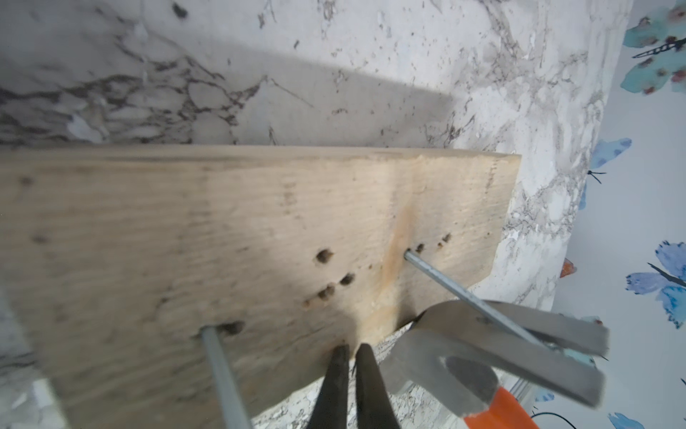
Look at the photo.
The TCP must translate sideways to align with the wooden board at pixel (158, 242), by 3.9 cm left.
